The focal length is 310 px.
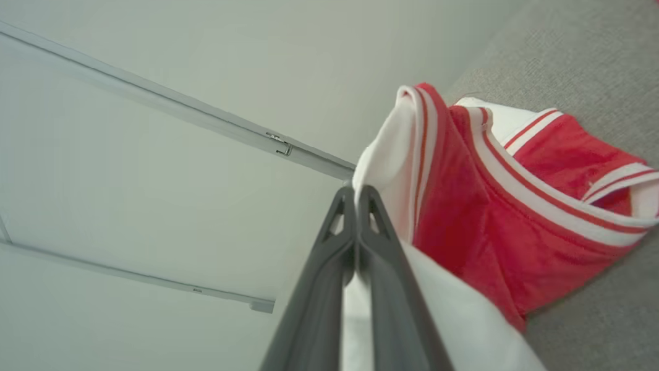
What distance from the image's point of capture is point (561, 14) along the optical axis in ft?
0.651

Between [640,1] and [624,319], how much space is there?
17.5 cm

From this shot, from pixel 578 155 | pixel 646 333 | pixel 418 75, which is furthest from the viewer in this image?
pixel 418 75

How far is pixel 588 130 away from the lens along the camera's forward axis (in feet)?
0.540

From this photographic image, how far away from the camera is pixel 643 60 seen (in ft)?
0.477

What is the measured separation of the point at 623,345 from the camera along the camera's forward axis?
0.412 feet

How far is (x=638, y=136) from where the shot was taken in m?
0.142

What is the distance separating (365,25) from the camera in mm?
537

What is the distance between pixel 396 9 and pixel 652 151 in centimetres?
48.2

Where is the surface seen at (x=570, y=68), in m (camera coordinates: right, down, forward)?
(0.156, -0.075, 0.182)

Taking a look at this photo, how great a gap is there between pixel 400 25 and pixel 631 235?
0.515 metres

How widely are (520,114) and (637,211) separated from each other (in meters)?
0.095

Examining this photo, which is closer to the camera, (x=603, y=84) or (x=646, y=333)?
(x=646, y=333)

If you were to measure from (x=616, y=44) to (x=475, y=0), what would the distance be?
1.378 ft

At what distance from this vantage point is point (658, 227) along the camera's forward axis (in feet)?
0.412

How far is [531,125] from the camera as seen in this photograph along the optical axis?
0.190 meters

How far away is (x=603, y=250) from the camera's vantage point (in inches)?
5.31

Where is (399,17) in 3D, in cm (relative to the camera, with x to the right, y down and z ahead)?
(12.5, -30.2, 52.4)

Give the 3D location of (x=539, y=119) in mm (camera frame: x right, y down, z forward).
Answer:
(137, -43, 188)

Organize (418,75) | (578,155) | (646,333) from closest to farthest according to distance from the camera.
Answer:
(646,333), (578,155), (418,75)

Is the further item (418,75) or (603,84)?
(418,75)

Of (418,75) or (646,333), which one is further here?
(418,75)

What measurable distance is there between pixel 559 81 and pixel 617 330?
0.148 metres
